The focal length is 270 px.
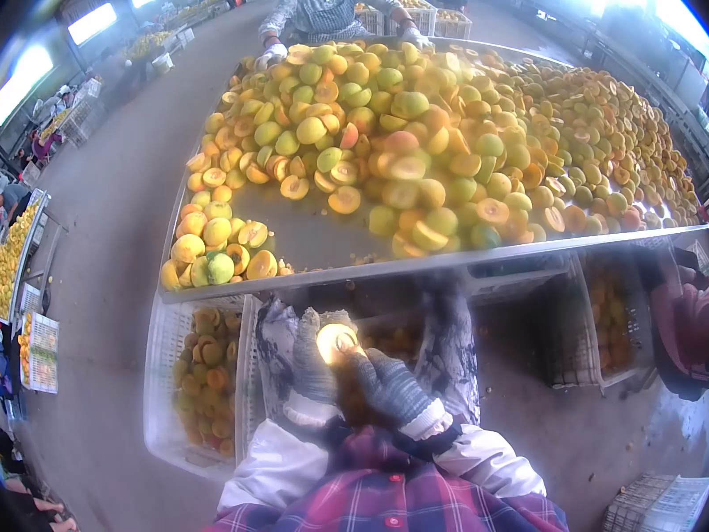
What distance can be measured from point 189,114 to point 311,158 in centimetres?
199.6

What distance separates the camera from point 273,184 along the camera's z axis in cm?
62.1

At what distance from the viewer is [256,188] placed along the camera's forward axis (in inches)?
24.82

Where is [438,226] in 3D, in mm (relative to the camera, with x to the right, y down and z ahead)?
(151, -71, 471)

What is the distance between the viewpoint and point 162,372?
0.614 m

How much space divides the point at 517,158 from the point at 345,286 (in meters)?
0.653

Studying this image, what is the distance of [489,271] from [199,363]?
84.6 centimetres

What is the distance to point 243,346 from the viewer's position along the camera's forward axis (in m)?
0.597

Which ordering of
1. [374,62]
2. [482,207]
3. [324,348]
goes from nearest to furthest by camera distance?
[324,348] → [482,207] → [374,62]

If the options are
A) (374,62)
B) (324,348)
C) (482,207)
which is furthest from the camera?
(374,62)

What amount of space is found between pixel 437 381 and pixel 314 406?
24.9cm

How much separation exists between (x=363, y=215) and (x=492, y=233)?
26.4 cm

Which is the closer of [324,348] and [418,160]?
[324,348]

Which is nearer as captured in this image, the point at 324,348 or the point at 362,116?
the point at 324,348

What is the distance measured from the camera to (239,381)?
0.563 m

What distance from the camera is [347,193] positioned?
55.1 centimetres

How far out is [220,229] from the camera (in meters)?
0.508

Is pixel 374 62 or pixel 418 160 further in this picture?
pixel 374 62

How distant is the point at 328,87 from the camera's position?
0.532 metres

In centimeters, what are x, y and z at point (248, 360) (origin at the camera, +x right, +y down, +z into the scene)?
(-26.7, 23.4, 61.8)

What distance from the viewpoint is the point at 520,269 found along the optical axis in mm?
659

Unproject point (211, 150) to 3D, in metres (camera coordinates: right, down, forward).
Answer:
(-0.392, -0.317, 0.624)

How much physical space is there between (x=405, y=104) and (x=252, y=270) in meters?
0.475
